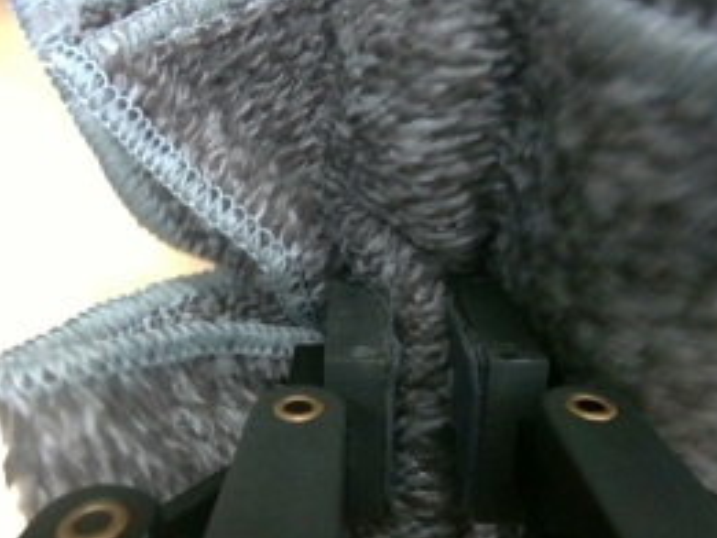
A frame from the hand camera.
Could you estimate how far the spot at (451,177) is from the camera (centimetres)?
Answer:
roughly 9 cm
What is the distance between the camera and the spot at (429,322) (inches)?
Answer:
roughly 4 in
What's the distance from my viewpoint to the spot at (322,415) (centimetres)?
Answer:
roughly 7 cm
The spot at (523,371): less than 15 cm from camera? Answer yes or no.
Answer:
yes
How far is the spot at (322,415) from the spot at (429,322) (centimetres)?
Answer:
roughly 3 cm
